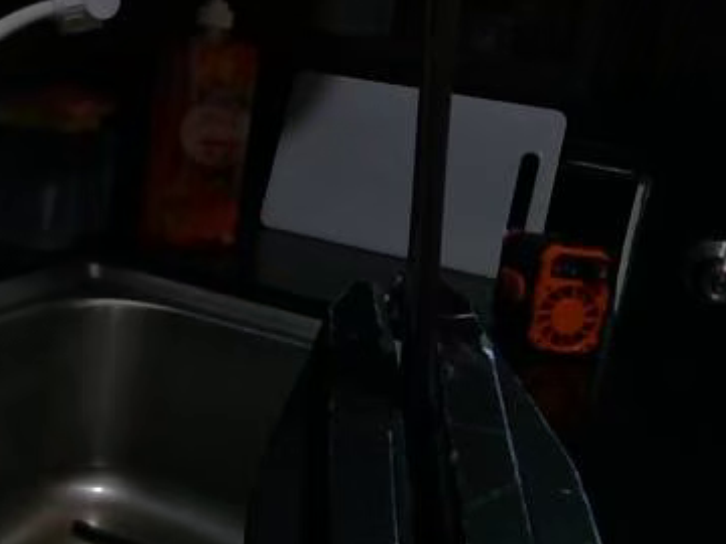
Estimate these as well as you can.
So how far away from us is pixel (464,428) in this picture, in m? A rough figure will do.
0.08
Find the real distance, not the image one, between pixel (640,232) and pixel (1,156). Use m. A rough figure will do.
0.50
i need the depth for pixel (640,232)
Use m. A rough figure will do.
0.69
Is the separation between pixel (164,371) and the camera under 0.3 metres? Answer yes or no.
No.
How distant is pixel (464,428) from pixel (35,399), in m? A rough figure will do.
0.52
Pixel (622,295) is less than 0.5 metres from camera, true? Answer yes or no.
No.
